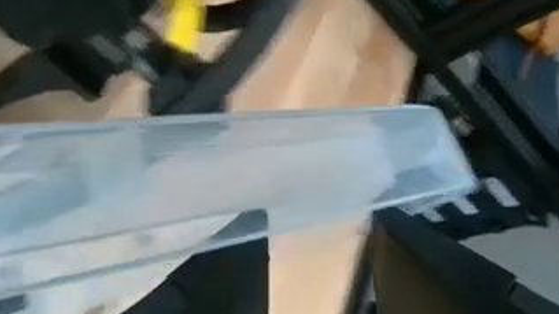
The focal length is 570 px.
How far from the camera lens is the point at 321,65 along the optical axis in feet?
1.370

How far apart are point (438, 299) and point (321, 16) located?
385 mm

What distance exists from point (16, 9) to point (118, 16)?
0.027m

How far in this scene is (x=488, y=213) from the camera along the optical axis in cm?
60.5

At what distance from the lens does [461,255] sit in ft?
0.270

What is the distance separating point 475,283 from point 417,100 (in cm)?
43.6

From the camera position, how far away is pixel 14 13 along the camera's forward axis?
0.466ft

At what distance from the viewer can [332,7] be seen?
1.473ft

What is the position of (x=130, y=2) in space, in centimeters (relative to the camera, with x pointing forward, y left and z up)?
(14.2, 3.8, 4.0)

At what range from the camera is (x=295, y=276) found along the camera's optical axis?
340mm

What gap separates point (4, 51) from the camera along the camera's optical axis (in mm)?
258

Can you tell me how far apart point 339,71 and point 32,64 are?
270 mm

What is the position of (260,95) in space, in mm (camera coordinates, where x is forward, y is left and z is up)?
(365, 13, 40)

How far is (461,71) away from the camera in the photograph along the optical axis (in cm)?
50.5

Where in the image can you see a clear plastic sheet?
(37, 193)
